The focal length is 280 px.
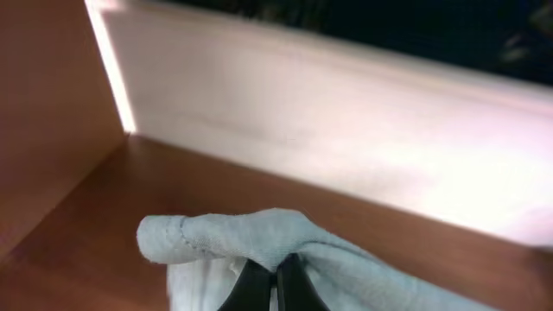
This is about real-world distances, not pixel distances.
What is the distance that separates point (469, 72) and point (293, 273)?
0.638 meters

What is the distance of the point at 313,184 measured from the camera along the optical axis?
808mm

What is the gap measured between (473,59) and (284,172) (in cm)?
50.5

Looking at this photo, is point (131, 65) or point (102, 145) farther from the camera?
point (102, 145)

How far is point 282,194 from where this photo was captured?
2.524ft

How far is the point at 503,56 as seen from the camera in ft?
1.692

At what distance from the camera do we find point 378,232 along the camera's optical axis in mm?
722

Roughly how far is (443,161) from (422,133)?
9.6 centimetres

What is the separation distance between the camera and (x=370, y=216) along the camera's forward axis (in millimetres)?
754

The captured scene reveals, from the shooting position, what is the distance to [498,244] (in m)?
0.742

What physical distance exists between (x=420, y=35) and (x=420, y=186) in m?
0.364

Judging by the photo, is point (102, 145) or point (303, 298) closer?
point (303, 298)

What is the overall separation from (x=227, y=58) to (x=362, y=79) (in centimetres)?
29.1

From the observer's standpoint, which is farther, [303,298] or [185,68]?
[185,68]

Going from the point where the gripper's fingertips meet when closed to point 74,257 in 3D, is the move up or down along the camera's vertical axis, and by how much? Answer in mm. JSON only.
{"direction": "down", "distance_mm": 177}

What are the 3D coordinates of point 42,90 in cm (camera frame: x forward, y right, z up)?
(54.4, -46.1, 13.0)

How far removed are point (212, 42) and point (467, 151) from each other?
60.3 cm

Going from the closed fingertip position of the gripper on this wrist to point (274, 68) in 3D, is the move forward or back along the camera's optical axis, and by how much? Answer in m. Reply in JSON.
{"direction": "forward", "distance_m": 0.507}

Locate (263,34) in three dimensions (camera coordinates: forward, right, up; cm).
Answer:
(56.2, -2.7, 24.4)

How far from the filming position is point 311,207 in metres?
0.750

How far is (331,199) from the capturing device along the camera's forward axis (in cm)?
77.8

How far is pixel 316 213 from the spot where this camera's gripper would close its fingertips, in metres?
0.662

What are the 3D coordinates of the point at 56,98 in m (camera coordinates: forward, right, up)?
(0.578, -0.461, 0.120)

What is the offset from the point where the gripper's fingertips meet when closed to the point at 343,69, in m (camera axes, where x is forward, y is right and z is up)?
(0.469, 0.134, 0.209)

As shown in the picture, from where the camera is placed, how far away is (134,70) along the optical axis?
705mm

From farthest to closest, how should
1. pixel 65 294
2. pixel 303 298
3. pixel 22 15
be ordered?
pixel 65 294
pixel 22 15
pixel 303 298

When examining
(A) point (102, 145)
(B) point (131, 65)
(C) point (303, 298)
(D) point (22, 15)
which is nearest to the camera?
(C) point (303, 298)
